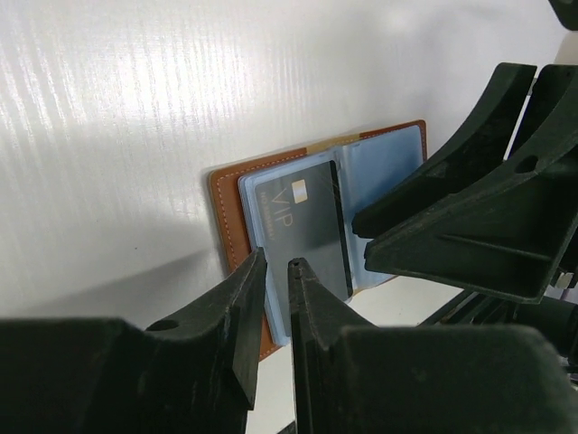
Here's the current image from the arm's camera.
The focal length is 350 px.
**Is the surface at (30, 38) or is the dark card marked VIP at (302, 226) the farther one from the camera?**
The dark card marked VIP at (302, 226).

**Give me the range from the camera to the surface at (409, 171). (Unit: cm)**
22.9 cm.

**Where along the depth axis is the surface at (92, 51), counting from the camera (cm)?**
12.6 cm.

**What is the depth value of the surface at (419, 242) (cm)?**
16.7 cm.

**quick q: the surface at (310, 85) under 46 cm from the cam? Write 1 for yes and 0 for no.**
1

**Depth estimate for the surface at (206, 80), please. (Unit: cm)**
15.4 cm.

